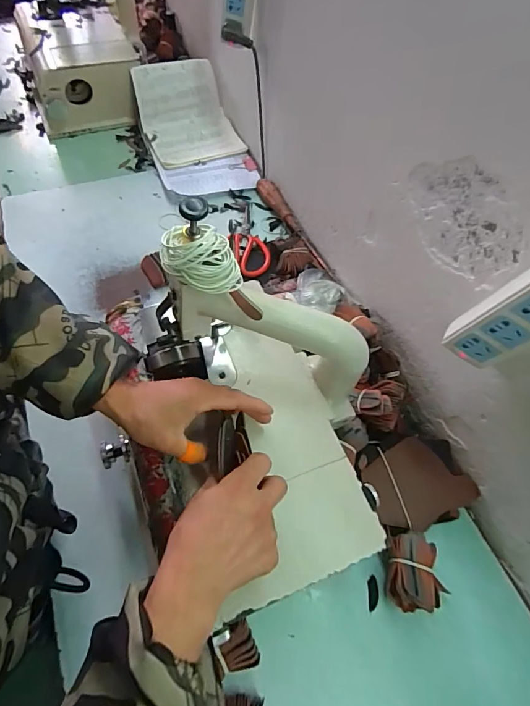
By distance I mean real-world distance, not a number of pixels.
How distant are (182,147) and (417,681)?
0.951m

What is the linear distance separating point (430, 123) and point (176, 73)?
1.850ft

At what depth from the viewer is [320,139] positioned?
2.659ft

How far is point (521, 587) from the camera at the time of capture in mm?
581

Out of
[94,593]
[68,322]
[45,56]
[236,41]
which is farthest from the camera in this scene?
[45,56]

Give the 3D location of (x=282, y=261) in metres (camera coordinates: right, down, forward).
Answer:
(0.028, -0.174, 0.724)

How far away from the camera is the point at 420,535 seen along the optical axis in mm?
563

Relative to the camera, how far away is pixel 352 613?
0.536 m

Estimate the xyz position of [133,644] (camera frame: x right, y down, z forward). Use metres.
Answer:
(-0.086, 0.181, 0.269)

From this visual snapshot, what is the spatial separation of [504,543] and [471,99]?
0.700m

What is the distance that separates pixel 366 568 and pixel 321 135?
0.763 metres

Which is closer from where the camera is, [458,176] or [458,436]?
[458,176]

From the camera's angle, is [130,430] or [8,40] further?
[8,40]

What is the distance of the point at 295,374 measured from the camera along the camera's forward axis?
0.504 meters

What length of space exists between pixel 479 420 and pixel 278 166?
2.184ft

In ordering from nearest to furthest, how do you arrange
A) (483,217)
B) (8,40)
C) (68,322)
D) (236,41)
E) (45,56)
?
(68,322) < (483,217) < (236,41) < (45,56) < (8,40)

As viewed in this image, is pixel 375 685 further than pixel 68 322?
Yes

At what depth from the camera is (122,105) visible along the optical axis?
0.817 metres

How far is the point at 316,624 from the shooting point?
1.724ft

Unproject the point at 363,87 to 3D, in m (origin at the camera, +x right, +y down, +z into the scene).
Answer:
(0.175, -0.488, 0.693)

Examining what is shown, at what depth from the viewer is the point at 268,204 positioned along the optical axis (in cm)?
80.4

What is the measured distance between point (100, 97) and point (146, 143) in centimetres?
13.9

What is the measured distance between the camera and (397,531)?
565mm
